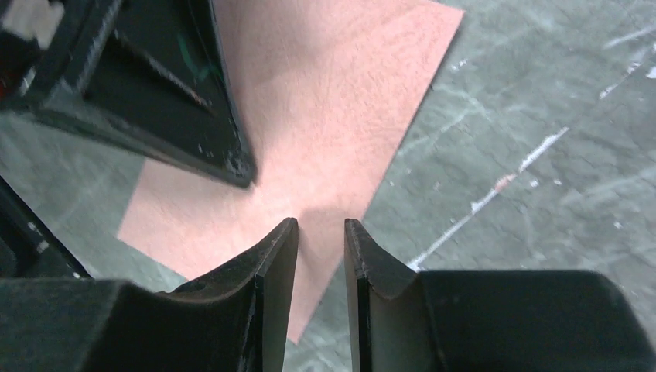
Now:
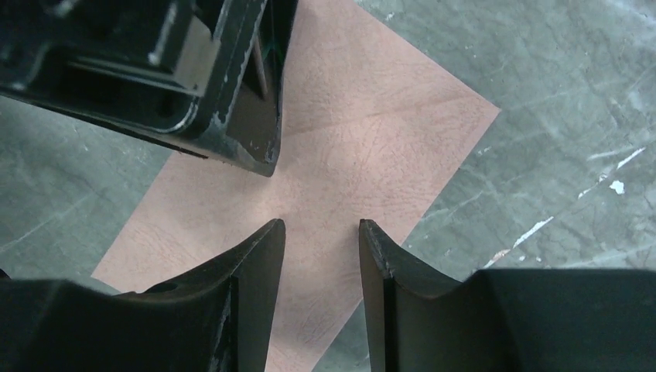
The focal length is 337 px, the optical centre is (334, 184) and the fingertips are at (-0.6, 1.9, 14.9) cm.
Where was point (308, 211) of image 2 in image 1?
[280, 160]
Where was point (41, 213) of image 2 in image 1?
[78, 192]
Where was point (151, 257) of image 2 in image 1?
[156, 218]
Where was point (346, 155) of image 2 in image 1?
[306, 98]
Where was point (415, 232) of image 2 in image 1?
[394, 166]
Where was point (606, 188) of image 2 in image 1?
[641, 79]
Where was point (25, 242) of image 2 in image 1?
[71, 218]
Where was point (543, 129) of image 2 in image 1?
[532, 24]
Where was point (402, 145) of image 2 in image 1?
[359, 75]
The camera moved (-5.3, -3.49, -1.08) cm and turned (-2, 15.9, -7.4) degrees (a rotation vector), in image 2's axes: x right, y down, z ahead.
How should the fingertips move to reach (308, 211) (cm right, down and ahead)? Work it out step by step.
Same point in image 1: (280, 160)
Lens distortion: small
Without the rotation = (280, 160) rotated by (2, -15.9, 7.4) degrees = (182, 132)
Disparity in x = 182 - 308 = -126 px
Pixels from centre = 182 - 334 = -152 px
Depth = (focal length · move right - pixels from centre · move ahead) / disparity = (337 · (-5.3) - (-152) · (-1.08)) / (-126) = (-1786.1 - 164.16) / (-126) = -1950.26 / (-126) = 15.5 cm
Right of the camera = (x - centre x) · depth / focal length = (308 - 334) · 15.5 / 337 = -1.2 cm
Down from the camera = (y - centre y) · depth / focal length = (211 - 184) · 15.5 / 337 = 1.2 cm
Offset = (right, down, depth) - fingertips = (-1.2, 1.2, 15.5) - (-0.6, 1.9, 14.9) = (-0.6, -0.7, 0.6) cm
Would closing now pinch that exact spot? maybe
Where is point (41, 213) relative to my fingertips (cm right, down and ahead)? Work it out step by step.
Same point in image 1: (78, 192)
Lens distortion: small
Without the rotation = (78, 192) rotated by (2, -15.9, 7.4) degrees = (-113, 130)
Disparity in x = -113 - 41 = -154 px
Pixels from centre = -113 - 334 = -447 px
Depth = (focal length · move right - pixels from centre · move ahead) / disparity = (337 · (-5.3) - (-447) · (-1.08)) / (-154) = (-1786.1 - 482.76) / (-154) = -2268.86 / (-154) = 14.7 cm
Right of the camera ≈ -13.0 cm
Down from the camera ≈ 1.3 cm
Offset = (right, down, depth) - fingertips = (-13.0, 1.3, 14.7) - (-0.6, 1.9, 14.9) = (-12.4, -0.6, -0.2) cm
Would closing now pinch that exact spot? no
